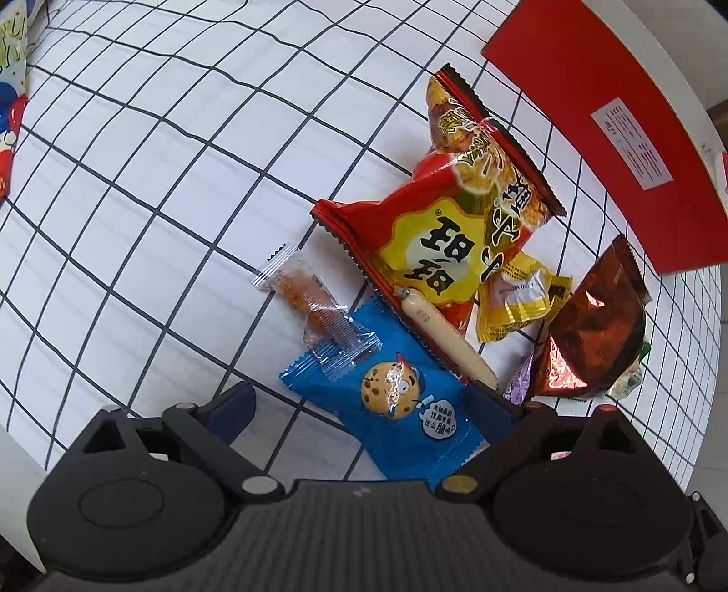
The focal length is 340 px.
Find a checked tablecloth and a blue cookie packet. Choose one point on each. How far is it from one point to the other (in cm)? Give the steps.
Checked tablecloth: pixel (150, 191), depth ≈ 15.0 cm
Blue cookie packet: pixel (391, 410), depth ≈ 14.3 cm
Difference in the image plane ≈ 16.5 cm
Depth difference = 15.0 - 14.3 = 0.7 cm
Distance = √(difference in the image plane² + depth difference²) = √(16.5² + 0.7²) = 16.5 cm
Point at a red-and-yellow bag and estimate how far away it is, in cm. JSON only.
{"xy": [423, 255], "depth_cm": 14.4}
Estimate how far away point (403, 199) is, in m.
0.13
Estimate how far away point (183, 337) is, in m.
0.15
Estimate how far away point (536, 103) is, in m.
0.23
